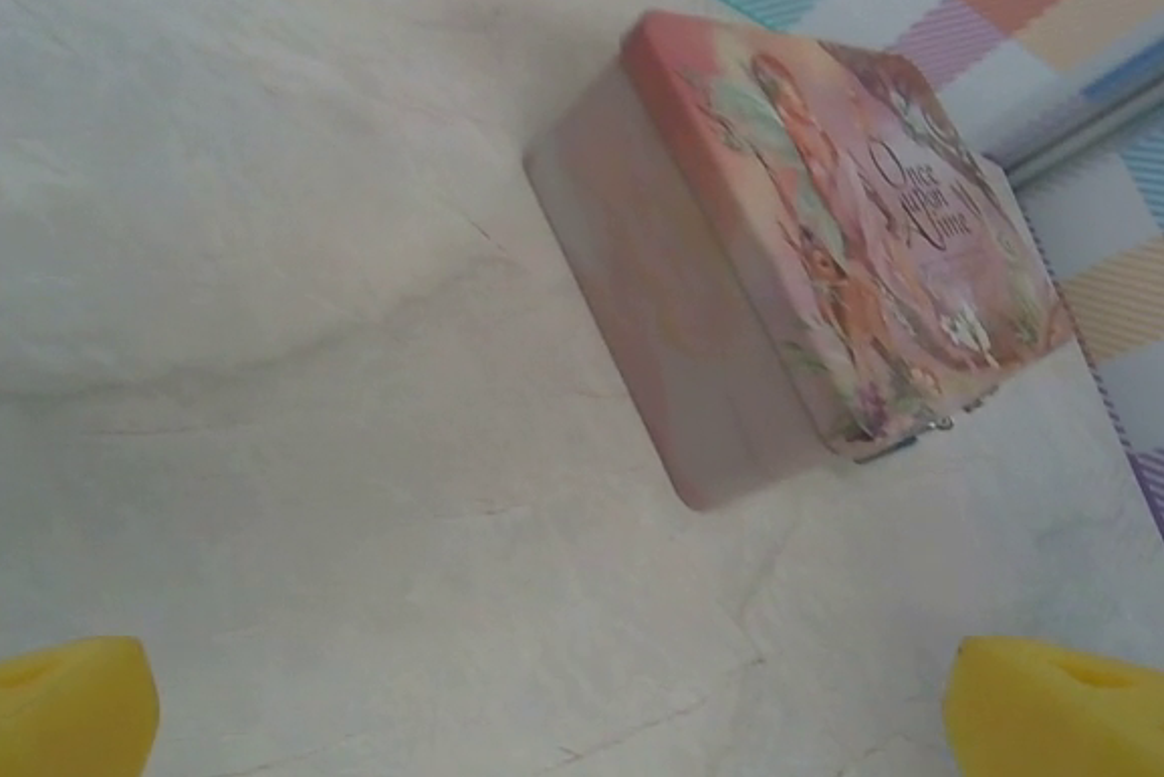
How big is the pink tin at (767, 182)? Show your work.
Physical size: about 17.6 cm
Opposite edges: (689, 16), (892, 445)
Size in pixels = sqrt((892 - 689)^2 + (445 - 16)^2) = 475 px
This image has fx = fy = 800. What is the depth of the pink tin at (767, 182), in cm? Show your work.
Distance = focal length * physical size / size in pixels = 800 * 17.6 / 475 = 29.6 cm
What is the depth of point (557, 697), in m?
0.250
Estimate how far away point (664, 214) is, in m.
0.293
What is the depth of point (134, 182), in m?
0.240
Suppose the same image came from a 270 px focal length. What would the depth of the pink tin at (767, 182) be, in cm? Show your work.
Distance = focal length * physical size / size in pixels = 270 * 17.6 / 475 = 10.0 cm
